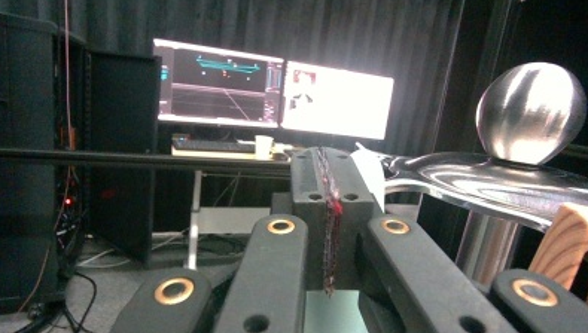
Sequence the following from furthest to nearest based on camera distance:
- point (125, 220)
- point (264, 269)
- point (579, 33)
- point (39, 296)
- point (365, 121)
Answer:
point (365, 121) → point (125, 220) → point (39, 296) → point (579, 33) → point (264, 269)

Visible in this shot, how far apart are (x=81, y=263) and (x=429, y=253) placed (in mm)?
2036

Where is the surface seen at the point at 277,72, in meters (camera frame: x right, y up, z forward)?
(-0.080, 0.459, 1.568)

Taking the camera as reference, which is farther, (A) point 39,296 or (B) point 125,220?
(B) point 125,220

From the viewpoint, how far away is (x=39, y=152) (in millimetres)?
867

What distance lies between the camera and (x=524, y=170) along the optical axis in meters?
0.111

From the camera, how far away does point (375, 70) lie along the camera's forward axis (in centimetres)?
223.7

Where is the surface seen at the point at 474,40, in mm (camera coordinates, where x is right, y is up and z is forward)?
(777, 543, 1395)

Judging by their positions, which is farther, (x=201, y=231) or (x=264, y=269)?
(x=201, y=231)

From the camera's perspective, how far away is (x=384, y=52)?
222.8cm

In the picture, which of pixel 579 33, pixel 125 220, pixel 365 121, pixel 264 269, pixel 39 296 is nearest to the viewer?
pixel 264 269

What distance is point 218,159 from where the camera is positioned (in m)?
1.063

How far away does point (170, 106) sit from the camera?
1.426 m

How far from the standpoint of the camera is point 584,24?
1113mm

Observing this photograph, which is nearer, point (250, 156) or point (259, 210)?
point (250, 156)

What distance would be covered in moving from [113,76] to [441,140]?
157.0 centimetres

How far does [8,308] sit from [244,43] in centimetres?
164.2

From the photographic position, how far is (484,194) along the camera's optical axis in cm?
10.1

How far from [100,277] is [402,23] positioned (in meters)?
2.392

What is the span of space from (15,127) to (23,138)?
0.045 m

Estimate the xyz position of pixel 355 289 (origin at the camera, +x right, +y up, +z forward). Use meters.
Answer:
(0.016, -0.033, 0.088)

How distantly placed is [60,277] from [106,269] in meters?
0.303

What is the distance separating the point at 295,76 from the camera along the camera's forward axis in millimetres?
1607
